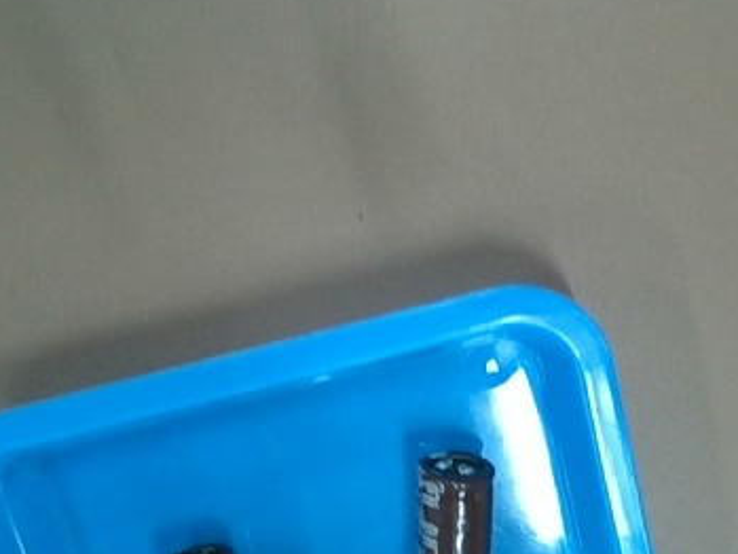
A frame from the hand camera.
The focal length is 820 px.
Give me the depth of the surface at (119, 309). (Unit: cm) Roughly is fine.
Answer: 32 centimetres
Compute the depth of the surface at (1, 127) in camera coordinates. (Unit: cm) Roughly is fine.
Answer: 31 centimetres
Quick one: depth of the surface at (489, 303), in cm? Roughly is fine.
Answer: 28 centimetres
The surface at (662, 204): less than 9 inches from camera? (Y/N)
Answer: N
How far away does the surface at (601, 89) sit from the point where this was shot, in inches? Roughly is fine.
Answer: 12 inches
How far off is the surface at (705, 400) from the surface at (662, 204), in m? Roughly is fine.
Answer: 0.08 metres
